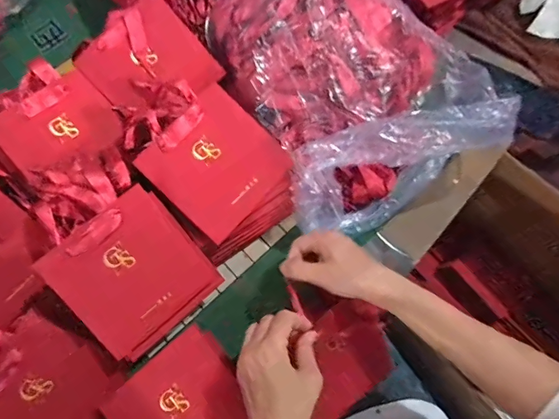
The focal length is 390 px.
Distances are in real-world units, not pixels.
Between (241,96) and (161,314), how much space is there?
0.301 meters

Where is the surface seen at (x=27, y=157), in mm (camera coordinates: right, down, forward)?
(-300, -62, 424)

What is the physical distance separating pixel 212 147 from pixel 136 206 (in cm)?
11.4

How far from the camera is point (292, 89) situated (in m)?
0.502

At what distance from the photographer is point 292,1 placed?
0.496 metres

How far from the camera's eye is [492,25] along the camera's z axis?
2.170 feet

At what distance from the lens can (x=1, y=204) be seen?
42.0 cm

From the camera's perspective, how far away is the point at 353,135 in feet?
1.524

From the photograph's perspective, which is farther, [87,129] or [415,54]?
[415,54]

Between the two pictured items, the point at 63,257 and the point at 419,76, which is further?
the point at 419,76

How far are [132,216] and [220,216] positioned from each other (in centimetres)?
10.2

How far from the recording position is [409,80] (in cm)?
54.1

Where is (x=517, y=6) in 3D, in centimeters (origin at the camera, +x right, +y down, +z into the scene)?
(37.3, -32.5, 69.4)

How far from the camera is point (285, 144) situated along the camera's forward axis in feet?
1.632

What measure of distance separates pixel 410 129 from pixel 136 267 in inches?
13.31

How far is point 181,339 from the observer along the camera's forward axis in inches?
17.02

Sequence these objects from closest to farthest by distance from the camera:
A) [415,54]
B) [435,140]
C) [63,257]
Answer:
[63,257] → [435,140] → [415,54]

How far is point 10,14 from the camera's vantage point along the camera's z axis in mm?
601

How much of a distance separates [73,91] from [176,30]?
0.498 ft

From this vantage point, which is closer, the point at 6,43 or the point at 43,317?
the point at 43,317

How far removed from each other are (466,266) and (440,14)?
473 millimetres

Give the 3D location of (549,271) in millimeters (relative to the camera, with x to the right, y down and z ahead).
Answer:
(498, 119, 805)

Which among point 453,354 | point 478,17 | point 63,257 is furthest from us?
point 478,17
